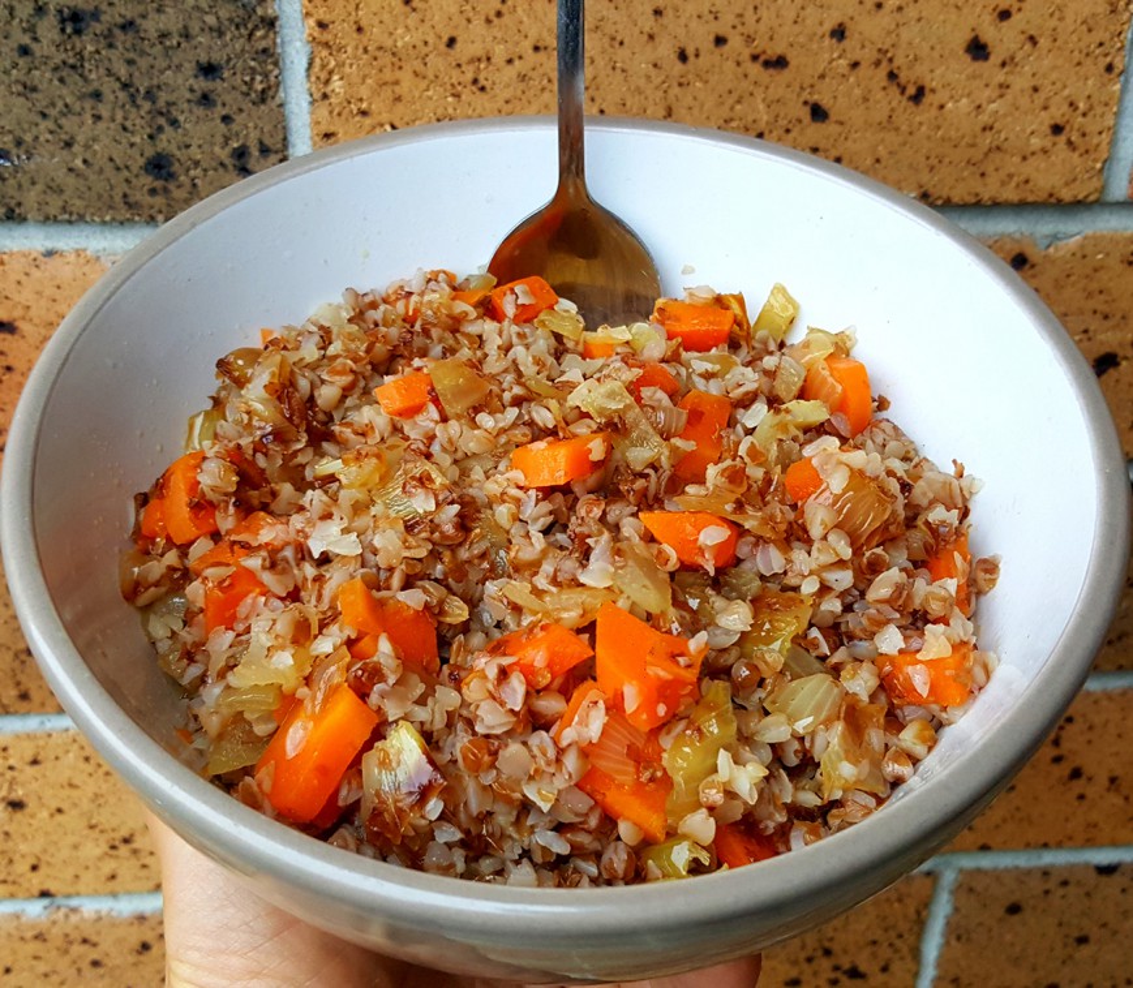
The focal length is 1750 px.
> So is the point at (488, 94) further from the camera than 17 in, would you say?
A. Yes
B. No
B
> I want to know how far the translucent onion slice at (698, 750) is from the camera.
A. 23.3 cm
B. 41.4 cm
A
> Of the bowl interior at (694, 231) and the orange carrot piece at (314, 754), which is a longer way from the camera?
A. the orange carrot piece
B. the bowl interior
B
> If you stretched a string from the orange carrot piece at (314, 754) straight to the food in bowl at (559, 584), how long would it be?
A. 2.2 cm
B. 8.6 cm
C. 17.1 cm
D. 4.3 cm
D
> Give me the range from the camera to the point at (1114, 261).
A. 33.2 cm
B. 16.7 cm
A
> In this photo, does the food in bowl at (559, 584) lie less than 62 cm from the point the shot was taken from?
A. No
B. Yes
B
